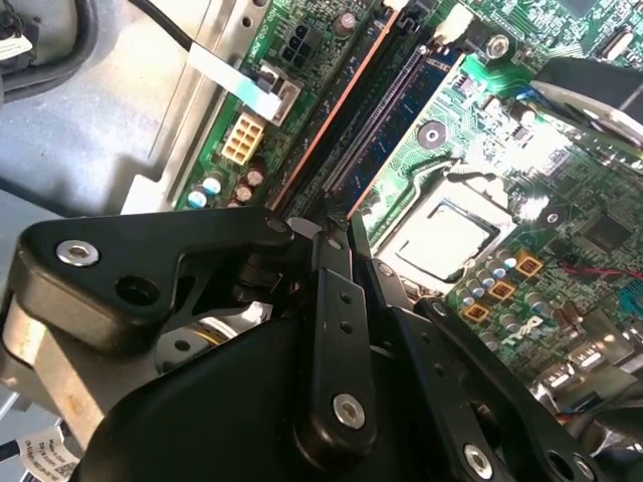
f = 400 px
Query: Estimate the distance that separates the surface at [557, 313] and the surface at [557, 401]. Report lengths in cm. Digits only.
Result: 6.2
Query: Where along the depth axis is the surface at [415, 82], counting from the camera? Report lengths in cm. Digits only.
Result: 14.6
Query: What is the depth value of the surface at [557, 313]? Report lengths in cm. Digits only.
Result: 22.1
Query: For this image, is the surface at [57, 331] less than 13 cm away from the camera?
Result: yes
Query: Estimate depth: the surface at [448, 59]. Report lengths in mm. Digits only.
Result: 137
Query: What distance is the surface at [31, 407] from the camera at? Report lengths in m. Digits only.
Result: 0.168
